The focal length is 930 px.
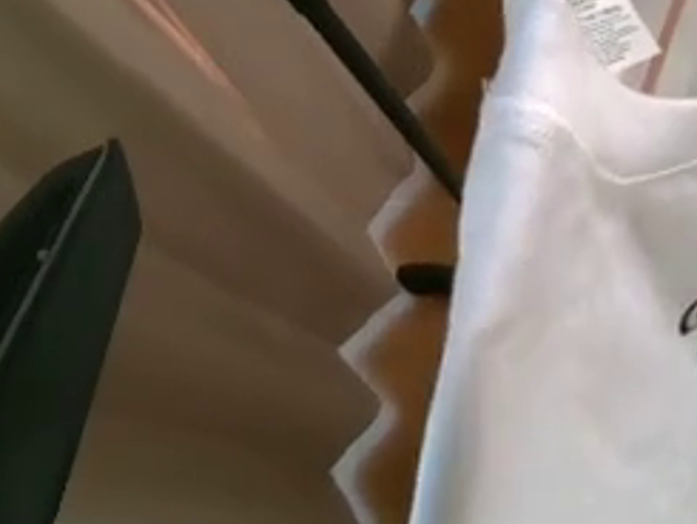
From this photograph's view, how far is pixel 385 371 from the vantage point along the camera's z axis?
140.5cm

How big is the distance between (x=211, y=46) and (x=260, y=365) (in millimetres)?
353

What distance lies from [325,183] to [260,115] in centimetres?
19.7

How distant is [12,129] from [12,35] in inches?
3.07

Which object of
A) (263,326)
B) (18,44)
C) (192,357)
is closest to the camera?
(18,44)

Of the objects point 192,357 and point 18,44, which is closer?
point 18,44

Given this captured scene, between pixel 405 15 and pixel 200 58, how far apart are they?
484 mm

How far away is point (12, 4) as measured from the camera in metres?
0.72

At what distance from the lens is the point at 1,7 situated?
2.340ft

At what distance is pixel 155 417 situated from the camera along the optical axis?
91.9 cm

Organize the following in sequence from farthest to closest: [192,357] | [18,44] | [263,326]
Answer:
[263,326]
[192,357]
[18,44]

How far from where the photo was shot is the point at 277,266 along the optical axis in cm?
116.1

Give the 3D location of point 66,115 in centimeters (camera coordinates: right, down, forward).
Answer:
(-23.8, -12.6, 80.7)

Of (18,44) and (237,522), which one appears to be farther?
(237,522)

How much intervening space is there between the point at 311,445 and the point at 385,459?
0.623 feet

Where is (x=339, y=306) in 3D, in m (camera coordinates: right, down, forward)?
(-0.011, 0.059, 1.319)

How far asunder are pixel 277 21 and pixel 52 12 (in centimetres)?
38.8

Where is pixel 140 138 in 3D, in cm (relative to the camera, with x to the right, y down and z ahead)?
(-19.2, -11.7, 88.0)

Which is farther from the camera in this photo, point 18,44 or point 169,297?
point 169,297

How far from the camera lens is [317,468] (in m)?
1.25

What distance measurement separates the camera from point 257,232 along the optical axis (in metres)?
1.09

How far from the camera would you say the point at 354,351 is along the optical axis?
1.43 m

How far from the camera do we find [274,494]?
3.610 ft
